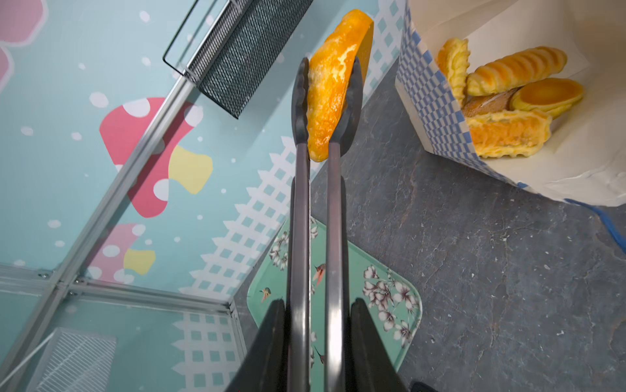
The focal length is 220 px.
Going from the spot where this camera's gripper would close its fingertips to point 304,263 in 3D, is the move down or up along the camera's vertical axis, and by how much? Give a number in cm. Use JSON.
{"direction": "up", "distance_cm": 2.3}

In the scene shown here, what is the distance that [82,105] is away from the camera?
1.433ft

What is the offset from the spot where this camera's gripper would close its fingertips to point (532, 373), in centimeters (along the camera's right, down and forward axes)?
(27.1, 16.5, 18.1)

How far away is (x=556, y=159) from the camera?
1.002 feet

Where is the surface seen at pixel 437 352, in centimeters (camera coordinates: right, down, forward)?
(18.8, 23.8, 34.2)

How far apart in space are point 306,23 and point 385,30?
280 mm

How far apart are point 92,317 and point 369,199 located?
705 millimetres

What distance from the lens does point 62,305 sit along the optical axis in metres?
0.49

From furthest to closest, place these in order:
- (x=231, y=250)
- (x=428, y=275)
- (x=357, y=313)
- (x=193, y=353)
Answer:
(x=231, y=250), (x=193, y=353), (x=428, y=275), (x=357, y=313)

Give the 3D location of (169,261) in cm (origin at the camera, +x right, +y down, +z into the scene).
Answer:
(-43.0, 19.4, 63.5)

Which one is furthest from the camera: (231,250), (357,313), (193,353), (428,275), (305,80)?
(231,250)

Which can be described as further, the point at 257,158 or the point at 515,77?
the point at 257,158

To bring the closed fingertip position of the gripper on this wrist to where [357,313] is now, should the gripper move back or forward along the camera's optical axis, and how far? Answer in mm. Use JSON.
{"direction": "back", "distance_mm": 18}

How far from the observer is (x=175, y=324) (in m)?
0.63

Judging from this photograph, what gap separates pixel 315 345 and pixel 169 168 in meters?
0.62

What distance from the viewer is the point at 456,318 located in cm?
34.4

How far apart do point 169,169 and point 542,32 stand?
31.63 inches

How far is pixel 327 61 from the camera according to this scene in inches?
6.32

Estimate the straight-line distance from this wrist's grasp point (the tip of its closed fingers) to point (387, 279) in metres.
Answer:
0.39

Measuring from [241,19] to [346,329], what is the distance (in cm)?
58.7

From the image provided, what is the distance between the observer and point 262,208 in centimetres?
72.2

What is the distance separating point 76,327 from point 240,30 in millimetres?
707

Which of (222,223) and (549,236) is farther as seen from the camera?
(222,223)

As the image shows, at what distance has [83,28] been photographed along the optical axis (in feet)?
1.32

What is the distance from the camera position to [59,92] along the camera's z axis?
1.366ft

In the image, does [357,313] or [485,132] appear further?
[485,132]

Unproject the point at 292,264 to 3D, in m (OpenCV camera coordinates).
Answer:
(-0.010, 0.029, 0.091)
